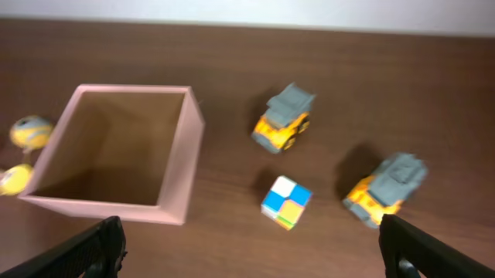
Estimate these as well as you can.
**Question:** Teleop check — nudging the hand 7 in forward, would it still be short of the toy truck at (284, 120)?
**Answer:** Yes

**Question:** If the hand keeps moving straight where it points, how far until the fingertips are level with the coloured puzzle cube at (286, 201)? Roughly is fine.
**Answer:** 8 in

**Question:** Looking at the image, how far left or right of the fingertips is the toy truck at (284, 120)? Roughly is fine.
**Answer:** Right: 2 in

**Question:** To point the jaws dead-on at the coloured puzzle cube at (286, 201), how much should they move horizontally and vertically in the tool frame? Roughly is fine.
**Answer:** Right: 2 in, down: 6 in

